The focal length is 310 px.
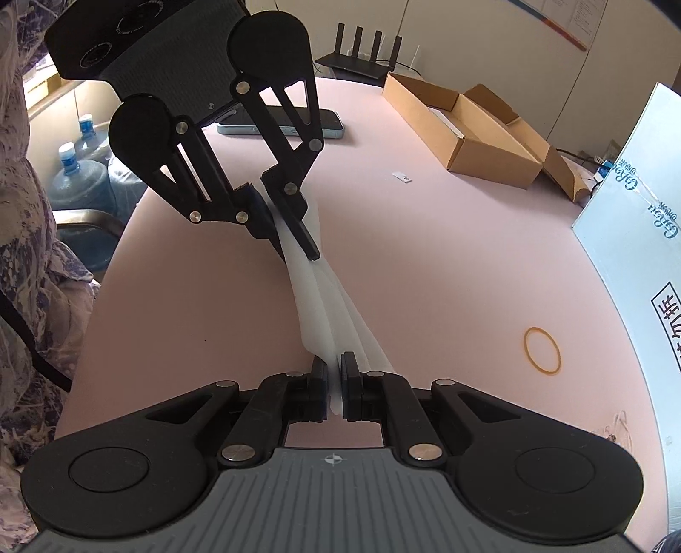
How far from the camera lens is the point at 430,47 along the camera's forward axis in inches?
47.90

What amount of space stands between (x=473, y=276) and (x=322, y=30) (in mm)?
1486

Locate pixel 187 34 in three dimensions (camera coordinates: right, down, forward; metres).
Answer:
(-0.073, -0.128, 0.112)

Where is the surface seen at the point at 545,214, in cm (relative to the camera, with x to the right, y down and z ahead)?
(30.6, -10.0, 37.0)

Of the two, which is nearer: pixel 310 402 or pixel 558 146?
pixel 310 402

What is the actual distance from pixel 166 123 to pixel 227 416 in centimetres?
15.0

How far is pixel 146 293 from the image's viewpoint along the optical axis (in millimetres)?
182

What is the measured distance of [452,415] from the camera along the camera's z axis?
0.235 feet

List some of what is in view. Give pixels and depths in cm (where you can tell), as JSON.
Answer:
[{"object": "black router", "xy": [360, 66], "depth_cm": 109.0}, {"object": "phone", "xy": [325, 123]}, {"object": "pale pink bench", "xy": [426, 238], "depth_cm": 26.6}, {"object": "open cardboard box", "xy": [468, 128], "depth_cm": 51.2}]

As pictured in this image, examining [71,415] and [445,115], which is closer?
[71,415]

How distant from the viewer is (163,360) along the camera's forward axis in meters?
0.16

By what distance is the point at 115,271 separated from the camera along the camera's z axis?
187 mm

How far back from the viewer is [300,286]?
0.17 meters

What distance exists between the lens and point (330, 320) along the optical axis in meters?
0.16

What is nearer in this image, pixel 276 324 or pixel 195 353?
pixel 195 353

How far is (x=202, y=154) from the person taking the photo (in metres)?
0.15

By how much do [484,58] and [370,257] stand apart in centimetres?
175.6

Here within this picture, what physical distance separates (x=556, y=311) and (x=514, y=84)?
1.83 meters
